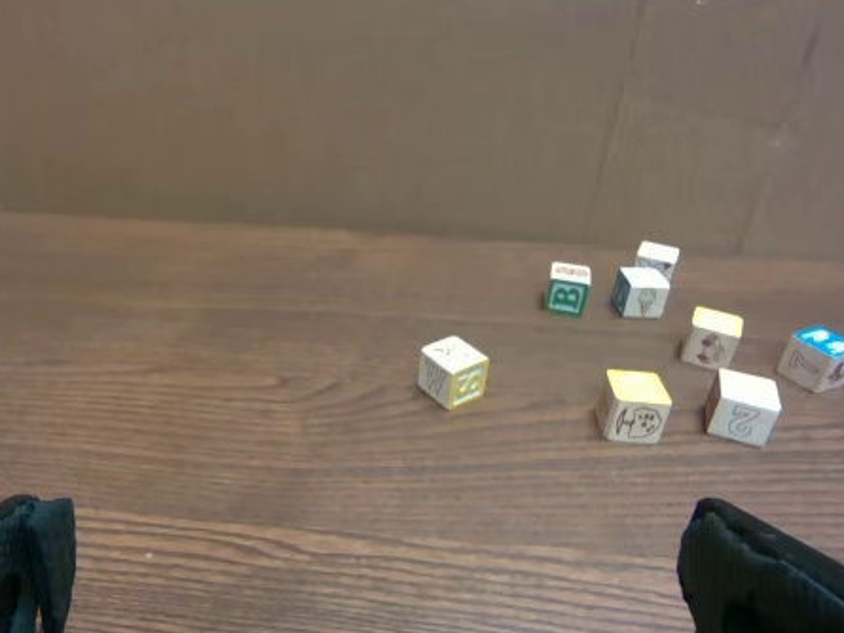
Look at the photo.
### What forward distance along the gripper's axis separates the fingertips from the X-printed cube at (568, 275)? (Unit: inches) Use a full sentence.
In the pointing direction, the distance still to close between the jaws and the X-printed cube at (568, 275) is 14.7 in.

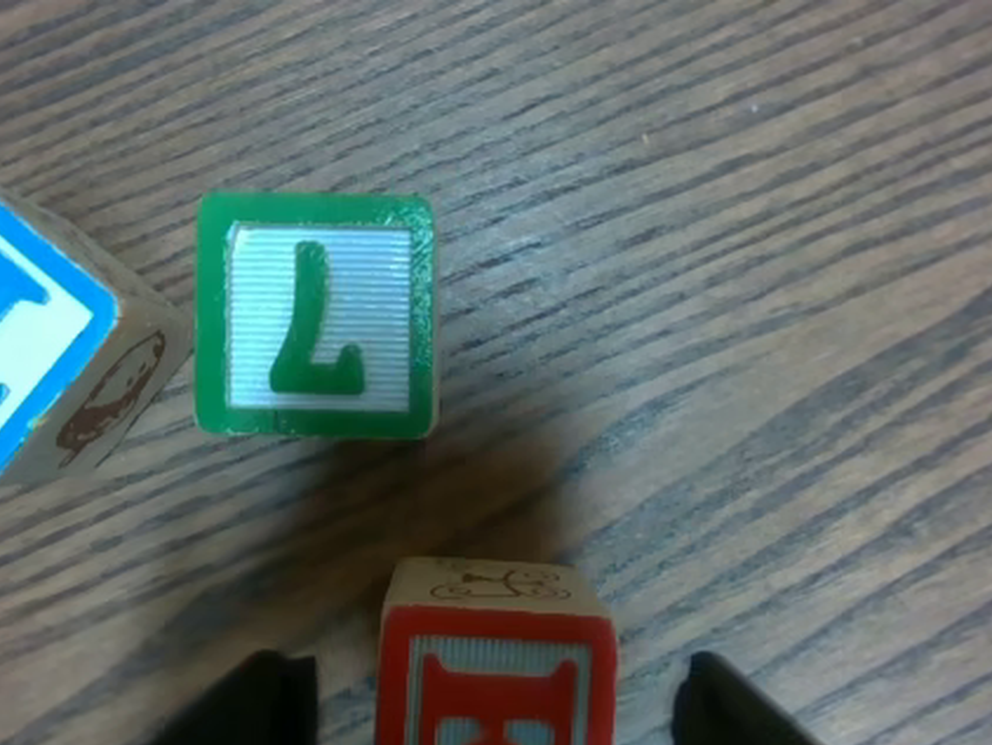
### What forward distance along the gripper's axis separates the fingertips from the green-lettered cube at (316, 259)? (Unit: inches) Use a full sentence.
In the pointing direction, the distance still to close between the jaws and the green-lettered cube at (316, 259) is 0.9 in.

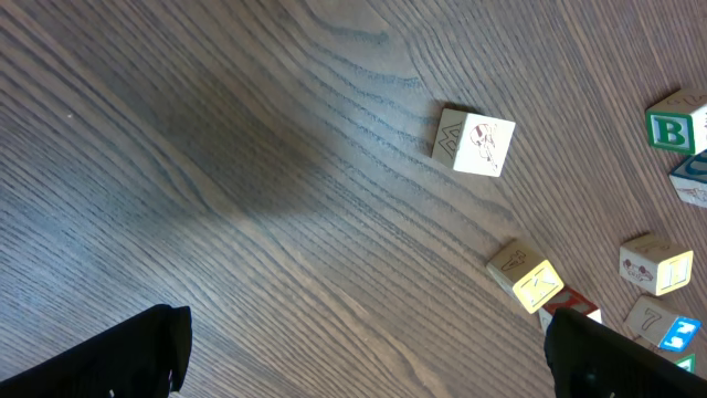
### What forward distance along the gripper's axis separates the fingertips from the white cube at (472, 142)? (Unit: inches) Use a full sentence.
In the pointing direction, the distance still to close between the jaws and the white cube at (472, 142) is 4.4 in.

